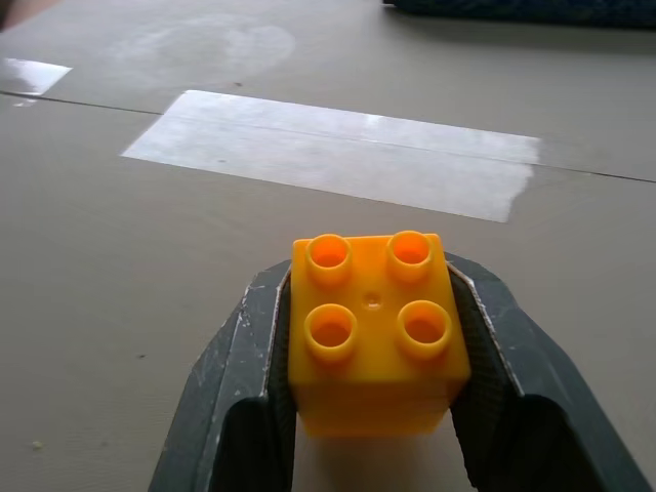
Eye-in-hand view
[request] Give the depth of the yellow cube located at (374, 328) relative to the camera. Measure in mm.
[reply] Roughly 75 millimeters.
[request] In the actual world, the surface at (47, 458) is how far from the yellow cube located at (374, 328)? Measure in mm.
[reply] Roughly 84 millimeters.
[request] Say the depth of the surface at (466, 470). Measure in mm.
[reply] Roughly 73 millimeters.
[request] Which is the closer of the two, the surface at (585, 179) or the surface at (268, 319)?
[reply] The surface at (268, 319).
